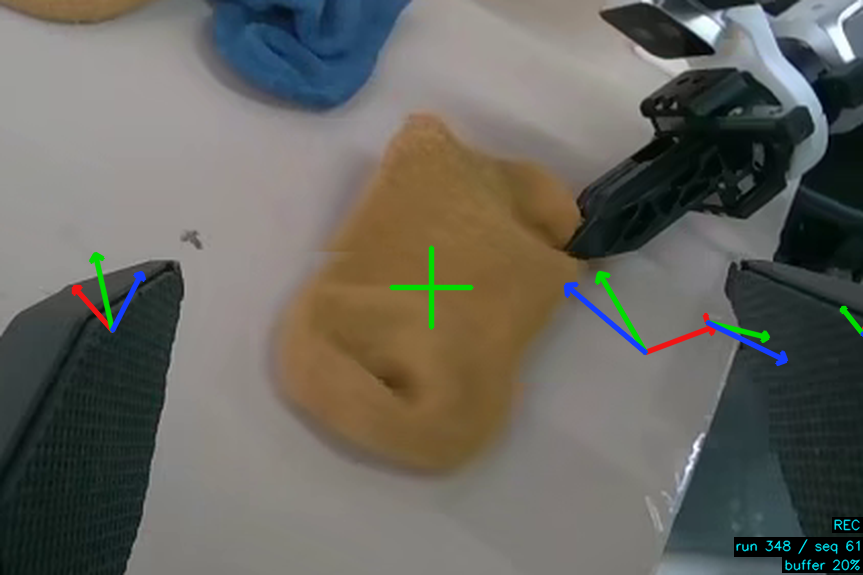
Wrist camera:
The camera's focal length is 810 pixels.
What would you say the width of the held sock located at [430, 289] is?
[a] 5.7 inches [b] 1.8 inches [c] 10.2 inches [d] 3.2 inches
[d]
